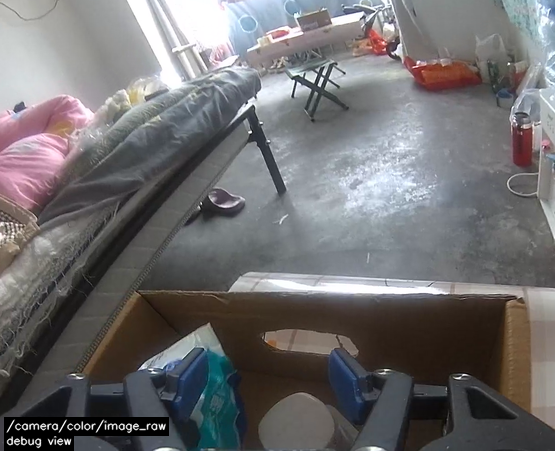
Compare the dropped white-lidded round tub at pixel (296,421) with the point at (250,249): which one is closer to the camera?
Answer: The dropped white-lidded round tub at pixel (296,421)
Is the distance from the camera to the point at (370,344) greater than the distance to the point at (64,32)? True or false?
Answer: False
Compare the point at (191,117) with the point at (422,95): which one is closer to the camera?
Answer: The point at (191,117)
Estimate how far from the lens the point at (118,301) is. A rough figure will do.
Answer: 70cm
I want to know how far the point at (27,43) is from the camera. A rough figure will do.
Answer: 196cm
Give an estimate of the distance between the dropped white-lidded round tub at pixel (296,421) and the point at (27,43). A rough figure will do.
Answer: 310cm
